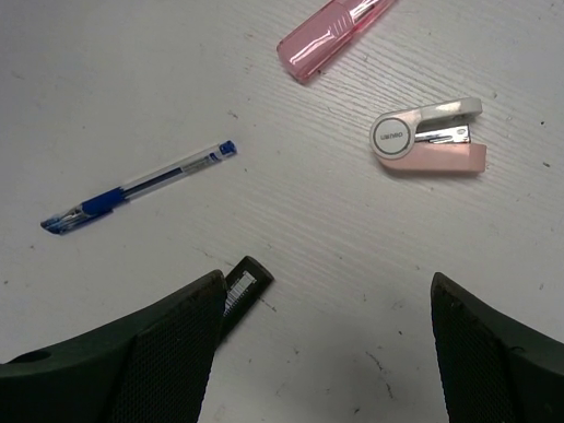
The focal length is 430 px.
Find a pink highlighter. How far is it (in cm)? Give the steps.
Location: (357, 8)
Endpoints: (327, 5), (353, 35)
Size in pixels = √((353 - 327)² + (35 - 5)²) = 40 px
Actual size ≈ 2.4 cm
Depth = focal length · actual size / size in pixels = 430 · 2.4 / 40 = 25.8 cm
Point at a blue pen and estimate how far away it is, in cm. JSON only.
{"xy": [102, 204], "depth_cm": 29.0}
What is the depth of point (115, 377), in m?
0.078
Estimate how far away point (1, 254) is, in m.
0.310
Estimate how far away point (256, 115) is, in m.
0.277
